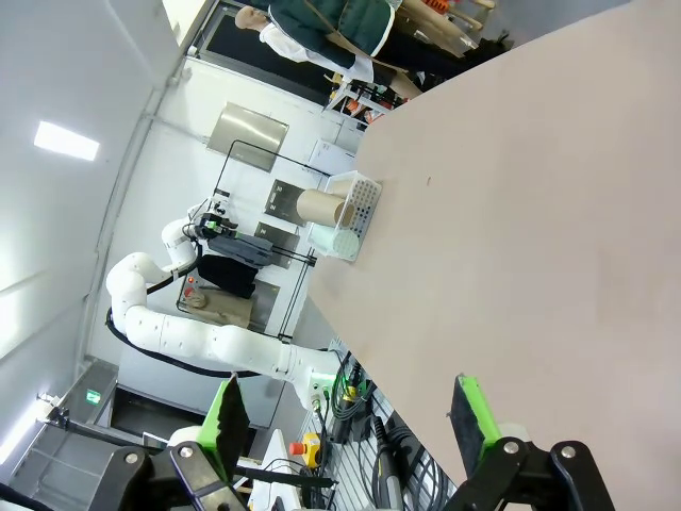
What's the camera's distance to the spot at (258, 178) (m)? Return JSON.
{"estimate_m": 4.210}
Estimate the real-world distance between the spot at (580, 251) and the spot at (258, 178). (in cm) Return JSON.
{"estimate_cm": 418.3}
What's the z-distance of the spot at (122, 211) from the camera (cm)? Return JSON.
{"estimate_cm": 388.3}
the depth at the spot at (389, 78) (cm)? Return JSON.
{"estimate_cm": 236.9}
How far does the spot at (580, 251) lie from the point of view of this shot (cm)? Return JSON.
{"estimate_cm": 32.2}
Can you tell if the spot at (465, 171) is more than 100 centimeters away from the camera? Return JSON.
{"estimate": false}
